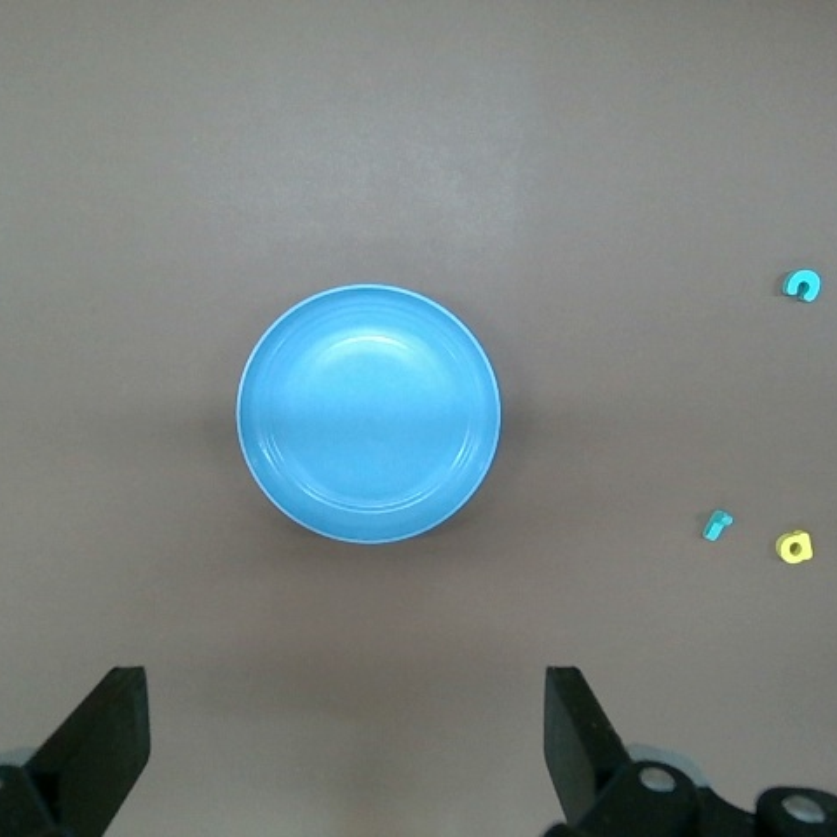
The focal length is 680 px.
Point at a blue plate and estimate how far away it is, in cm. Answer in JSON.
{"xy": [370, 412], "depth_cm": 52.5}
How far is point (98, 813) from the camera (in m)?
0.123
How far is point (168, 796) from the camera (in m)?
0.603
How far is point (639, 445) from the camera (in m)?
0.539
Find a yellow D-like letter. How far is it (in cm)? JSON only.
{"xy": [796, 546], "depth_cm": 55.5}
